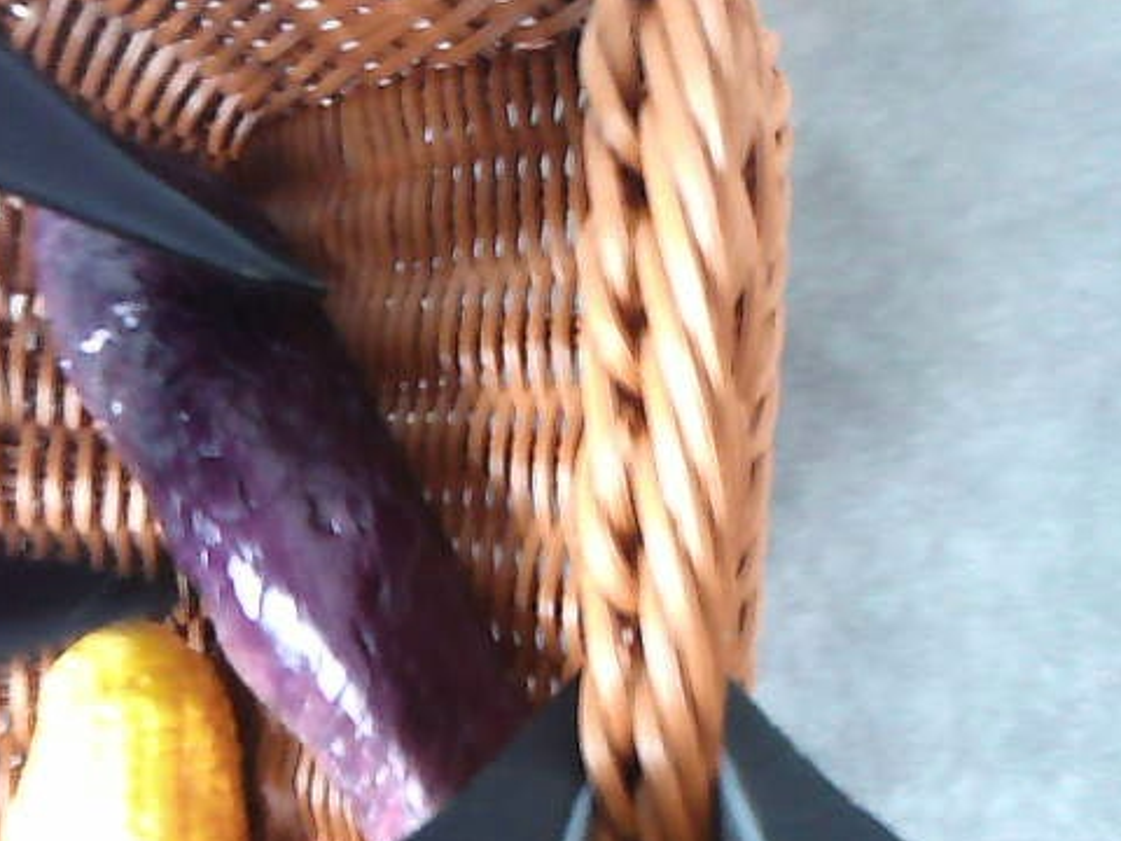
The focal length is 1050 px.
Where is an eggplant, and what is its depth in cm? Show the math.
Pixel: (297, 529)
Endpoints: (170, 552), (386, 431)
Apparent span = √((386 − 170)² + (552 − 431)²) = 248 px
Physical span ≈ 4.4 cm
Distance from the camera = focal length × physical span / apparent span = 1050 × 4.4 / 248 = 18.6 cm
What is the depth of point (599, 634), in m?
0.100
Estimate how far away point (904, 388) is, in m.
0.224
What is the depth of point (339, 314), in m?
0.225
